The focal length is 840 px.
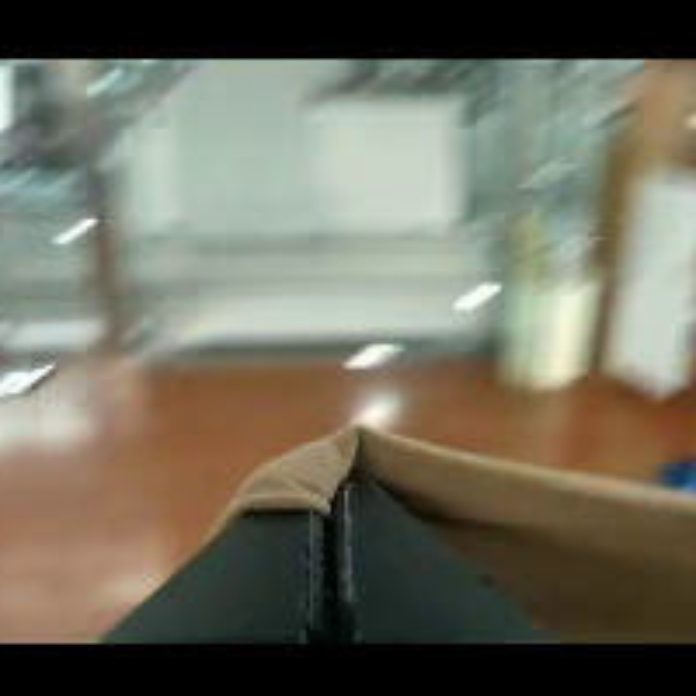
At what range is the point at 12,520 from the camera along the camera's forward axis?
111.7cm

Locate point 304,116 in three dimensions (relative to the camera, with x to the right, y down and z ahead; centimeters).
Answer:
(-7.7, -40.8, 147.9)

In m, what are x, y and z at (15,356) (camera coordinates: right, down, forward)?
(-0.622, 0.016, 1.558)

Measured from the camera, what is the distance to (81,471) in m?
1.229

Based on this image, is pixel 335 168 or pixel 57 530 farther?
pixel 335 168

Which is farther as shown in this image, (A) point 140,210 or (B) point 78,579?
(A) point 140,210

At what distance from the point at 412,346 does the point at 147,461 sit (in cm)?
62.0

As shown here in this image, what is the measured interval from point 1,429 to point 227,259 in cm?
51.1

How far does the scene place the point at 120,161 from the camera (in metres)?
1.493

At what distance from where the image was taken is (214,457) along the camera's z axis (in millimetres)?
1274

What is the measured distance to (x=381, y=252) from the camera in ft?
5.258

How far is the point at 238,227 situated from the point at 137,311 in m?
0.256

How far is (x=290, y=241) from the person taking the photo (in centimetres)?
158.3

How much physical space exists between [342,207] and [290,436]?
1.550 ft

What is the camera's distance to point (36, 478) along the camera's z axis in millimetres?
1212

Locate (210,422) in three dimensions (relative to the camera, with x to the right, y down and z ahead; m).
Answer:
(-0.225, 0.123, 1.368)

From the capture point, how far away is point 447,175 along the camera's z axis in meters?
1.548

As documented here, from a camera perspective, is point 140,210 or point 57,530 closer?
point 57,530

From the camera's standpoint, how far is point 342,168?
1.531 m

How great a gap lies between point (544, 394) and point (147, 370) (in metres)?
0.720

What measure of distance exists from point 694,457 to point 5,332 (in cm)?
126.1
